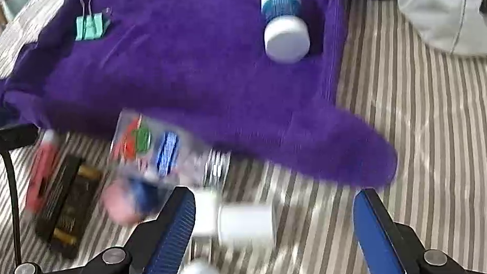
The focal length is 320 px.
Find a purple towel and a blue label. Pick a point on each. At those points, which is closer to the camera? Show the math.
Purple towel: at (180, 54), depth ≈ 28.5 cm
Blue label: at (168, 151), depth ≈ 19.1 cm
Comparison: 19.1 < 28.5
Closer: blue label
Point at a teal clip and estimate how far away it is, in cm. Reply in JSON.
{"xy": [90, 26], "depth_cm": 31.5}
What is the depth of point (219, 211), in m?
0.181
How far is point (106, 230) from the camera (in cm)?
20.1
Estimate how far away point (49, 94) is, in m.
0.281
